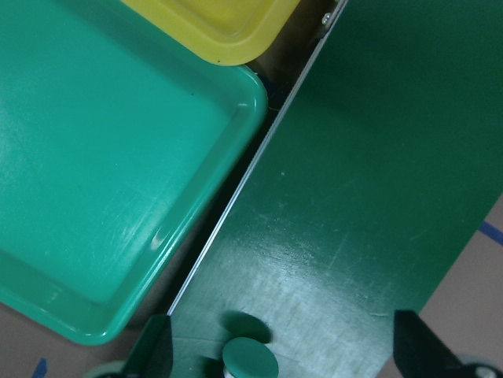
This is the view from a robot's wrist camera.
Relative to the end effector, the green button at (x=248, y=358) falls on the left.
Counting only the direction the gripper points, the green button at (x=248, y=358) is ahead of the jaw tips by 8 centimetres.
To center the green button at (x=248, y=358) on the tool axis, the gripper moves 1 centimetre to the left and 6 centimetres down.
